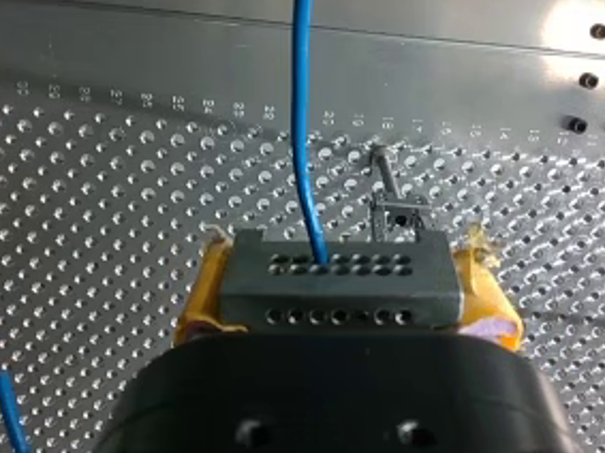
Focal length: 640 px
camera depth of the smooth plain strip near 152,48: 415mm
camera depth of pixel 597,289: 470mm
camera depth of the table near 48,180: 449mm
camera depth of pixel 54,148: 441mm
